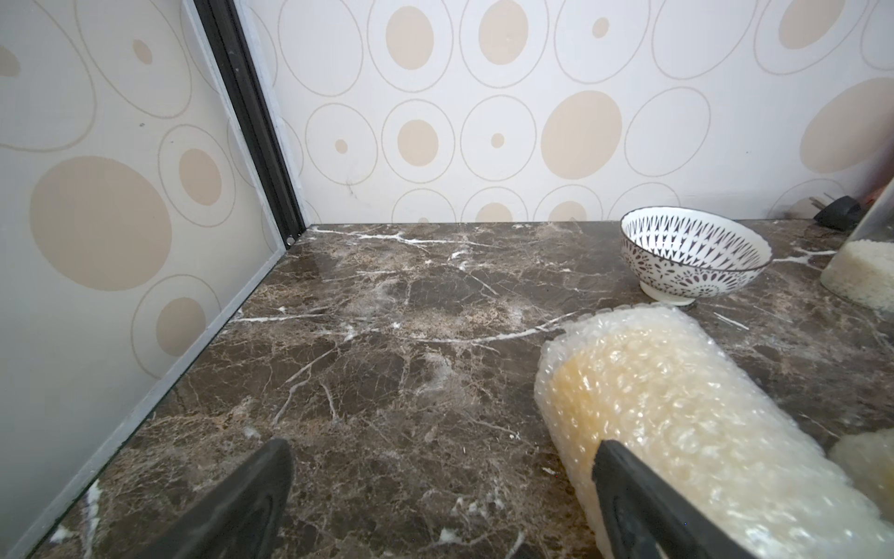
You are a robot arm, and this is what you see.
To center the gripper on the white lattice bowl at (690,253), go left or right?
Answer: right
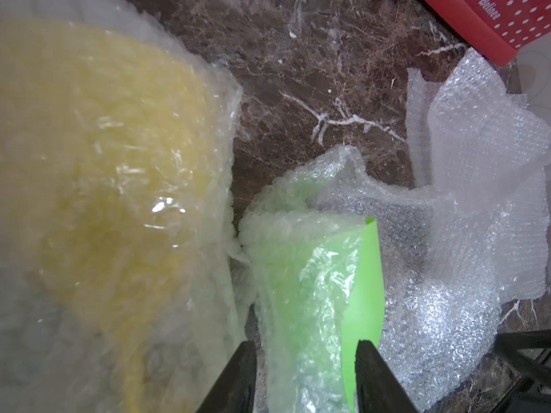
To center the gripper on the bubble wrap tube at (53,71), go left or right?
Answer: left
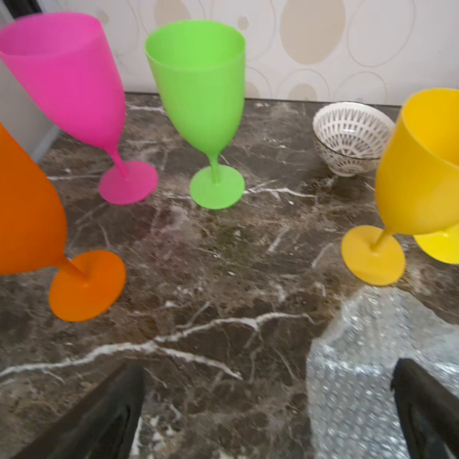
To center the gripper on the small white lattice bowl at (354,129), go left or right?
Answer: right
